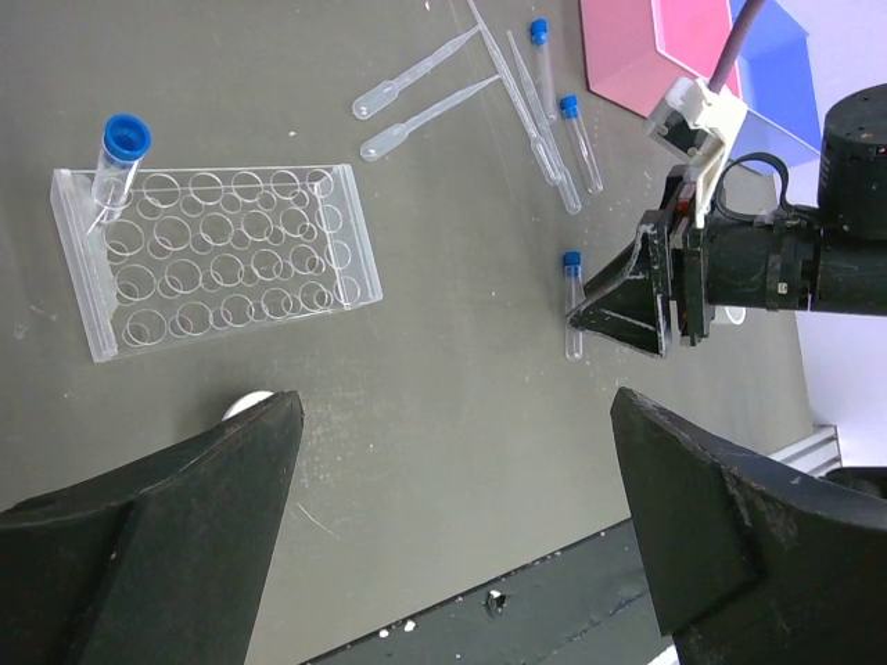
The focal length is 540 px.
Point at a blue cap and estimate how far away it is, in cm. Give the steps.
Location: (128, 135)
Endpoints: (126, 115), (126, 161)
Size in pixels = 161 - 115 = 46 px
Physical size: about 1.5 cm
Depth = focal length * physical size / size in pixels = 540 * 1.5 / 46 = 17.6 cm
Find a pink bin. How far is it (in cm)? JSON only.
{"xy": [642, 42], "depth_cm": 44.4}
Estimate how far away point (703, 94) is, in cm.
29.0
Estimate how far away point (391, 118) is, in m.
0.351
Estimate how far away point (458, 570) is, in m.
0.341
